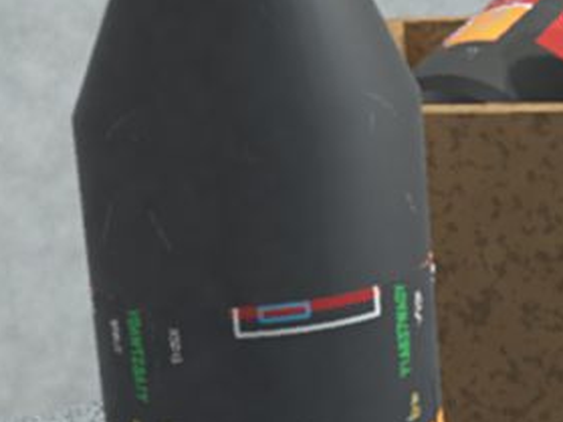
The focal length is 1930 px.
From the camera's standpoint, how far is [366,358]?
1.319ft

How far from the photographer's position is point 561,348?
19.31 inches

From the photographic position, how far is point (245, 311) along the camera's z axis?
0.393m

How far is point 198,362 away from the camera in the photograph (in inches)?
15.67

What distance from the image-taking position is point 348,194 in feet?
1.293

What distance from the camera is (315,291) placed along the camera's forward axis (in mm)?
395
